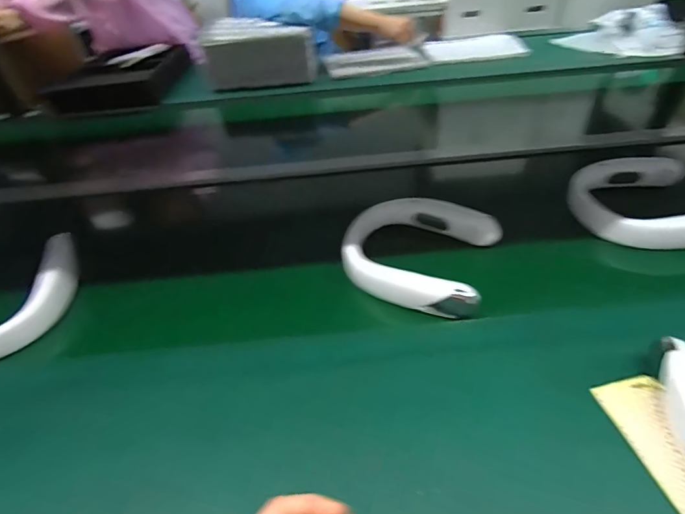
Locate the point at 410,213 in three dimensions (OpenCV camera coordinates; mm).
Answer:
(109, -70, 621)

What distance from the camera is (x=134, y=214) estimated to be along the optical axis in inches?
60.41

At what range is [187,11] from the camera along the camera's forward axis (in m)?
1.468

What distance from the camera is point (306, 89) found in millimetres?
1244

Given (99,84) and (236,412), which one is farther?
(99,84)

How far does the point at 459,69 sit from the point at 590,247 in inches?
31.72

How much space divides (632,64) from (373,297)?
4.004 ft

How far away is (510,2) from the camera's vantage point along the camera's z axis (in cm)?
137.4

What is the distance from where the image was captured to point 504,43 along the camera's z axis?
131.4 cm

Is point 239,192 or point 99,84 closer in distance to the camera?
point 99,84

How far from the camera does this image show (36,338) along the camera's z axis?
55.2 cm

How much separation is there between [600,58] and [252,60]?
42.28 inches

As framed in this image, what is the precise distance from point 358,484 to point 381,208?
0.380 meters

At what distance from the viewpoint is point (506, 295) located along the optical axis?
20.95 inches

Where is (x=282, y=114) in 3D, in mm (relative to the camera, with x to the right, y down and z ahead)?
(-198, -476, 1288)

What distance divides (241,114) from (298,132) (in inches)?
8.17

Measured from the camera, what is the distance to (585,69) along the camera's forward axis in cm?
121.1

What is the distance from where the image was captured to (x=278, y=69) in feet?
3.856

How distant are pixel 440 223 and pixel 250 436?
40.5 cm

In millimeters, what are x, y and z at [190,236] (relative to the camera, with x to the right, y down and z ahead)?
(-665, -97, 1754)

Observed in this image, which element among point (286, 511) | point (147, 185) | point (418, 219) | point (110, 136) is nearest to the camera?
point (286, 511)

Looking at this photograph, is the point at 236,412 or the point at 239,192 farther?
the point at 239,192

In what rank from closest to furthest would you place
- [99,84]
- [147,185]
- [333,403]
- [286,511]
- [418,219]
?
[286,511] < [333,403] < [418,219] < [147,185] < [99,84]
